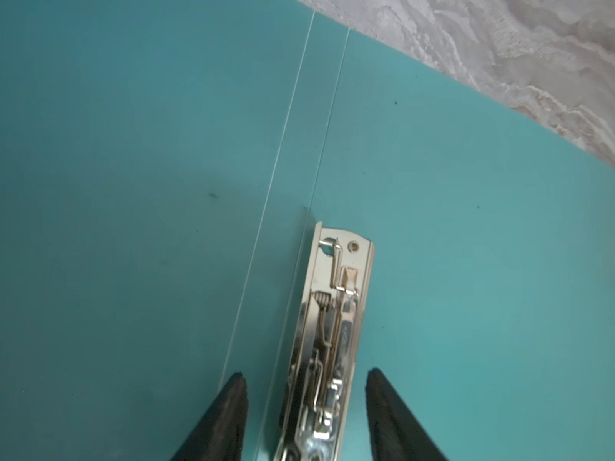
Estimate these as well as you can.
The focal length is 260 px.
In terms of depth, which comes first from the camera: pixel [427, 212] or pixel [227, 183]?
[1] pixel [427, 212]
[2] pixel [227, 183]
2

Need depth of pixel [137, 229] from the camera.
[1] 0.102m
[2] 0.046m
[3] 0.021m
1

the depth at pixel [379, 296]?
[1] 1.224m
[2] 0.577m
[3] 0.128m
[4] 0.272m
3

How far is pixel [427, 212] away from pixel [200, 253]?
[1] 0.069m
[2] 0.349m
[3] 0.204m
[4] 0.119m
4

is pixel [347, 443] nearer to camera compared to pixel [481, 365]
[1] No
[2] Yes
2

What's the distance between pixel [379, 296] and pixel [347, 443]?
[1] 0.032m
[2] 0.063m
2

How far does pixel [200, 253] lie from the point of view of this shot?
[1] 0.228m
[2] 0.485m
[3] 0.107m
3

